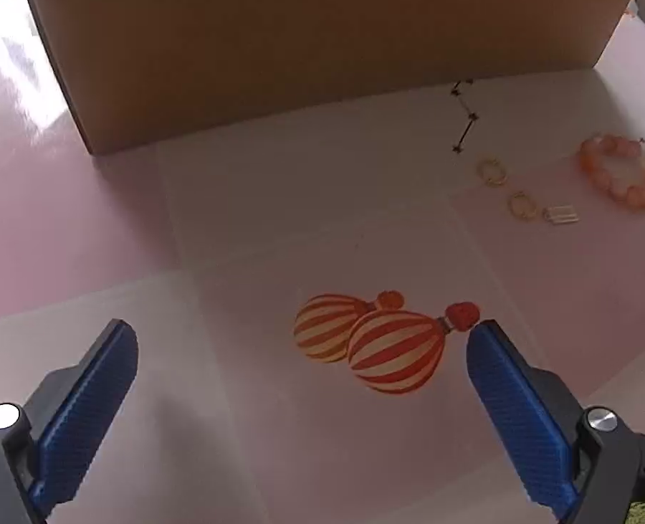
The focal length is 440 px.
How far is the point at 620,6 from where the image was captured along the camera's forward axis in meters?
0.169

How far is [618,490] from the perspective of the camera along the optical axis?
5.6 cm

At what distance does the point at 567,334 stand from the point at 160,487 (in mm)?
141

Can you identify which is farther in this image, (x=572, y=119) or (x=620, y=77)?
(x=620, y=77)

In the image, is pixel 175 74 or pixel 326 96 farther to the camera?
pixel 326 96

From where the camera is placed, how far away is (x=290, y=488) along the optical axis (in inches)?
4.37

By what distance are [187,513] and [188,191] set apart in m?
0.108

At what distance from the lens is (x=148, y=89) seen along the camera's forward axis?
0.435 ft

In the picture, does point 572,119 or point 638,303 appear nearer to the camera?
point 638,303

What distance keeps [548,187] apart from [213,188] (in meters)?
0.138

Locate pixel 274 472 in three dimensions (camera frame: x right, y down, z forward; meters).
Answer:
(-0.012, 0.059, 0.113)

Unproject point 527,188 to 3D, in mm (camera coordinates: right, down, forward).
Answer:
(86, -28, 168)

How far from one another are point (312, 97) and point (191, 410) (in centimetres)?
12.4

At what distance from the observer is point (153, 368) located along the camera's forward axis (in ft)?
0.401

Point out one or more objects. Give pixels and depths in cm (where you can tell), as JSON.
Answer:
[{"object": "small gold charm", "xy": [562, 217], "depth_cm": 16.4}, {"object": "pink table", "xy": [68, 229], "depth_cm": 13.9}, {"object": "orange bead bracelet", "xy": [623, 192]}]

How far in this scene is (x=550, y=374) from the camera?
88 millimetres

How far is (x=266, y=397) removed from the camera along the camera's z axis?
0.123 meters

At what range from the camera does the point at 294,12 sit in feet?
0.412
